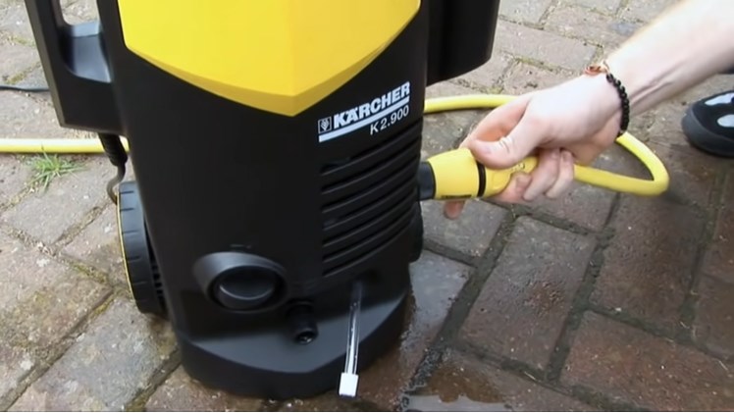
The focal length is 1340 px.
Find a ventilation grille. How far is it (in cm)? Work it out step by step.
Pixel: (368, 198)
Opposite edges: (325, 275), (419, 124)
Span in the image = sqrt((419 - 325)^2 + (275 - 124)^2) = 178 px
True span ≈ 17.3 cm
Distance = focal length * true span / span in the image = 1340 * 17.3 / 178 = 130.2 cm
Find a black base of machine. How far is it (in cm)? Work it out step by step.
Pixel: (265, 343)
Opposite edges: (130, 287), (380, 355)
Span in the image = sqrt((380 - 130)^2 + (355 - 287)^2) = 259 px
True span ≈ 27.5 cm
Distance = focal length * true span / span in the image = 1340 * 27.5 / 259 = 142.3 cm
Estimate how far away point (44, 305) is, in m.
1.55
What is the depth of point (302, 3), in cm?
113.7
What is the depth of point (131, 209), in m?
1.43
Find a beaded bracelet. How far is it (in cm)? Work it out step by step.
Pixel: (618, 89)
Opposite edges: (600, 64), (628, 125)
Span in the image = sqrt((628 - 600)^2 + (125 - 64)^2) = 67 px
True span ≈ 7.0 cm
Distance = focal length * true span / span in the image = 1340 * 7.0 / 67 = 140.0 cm
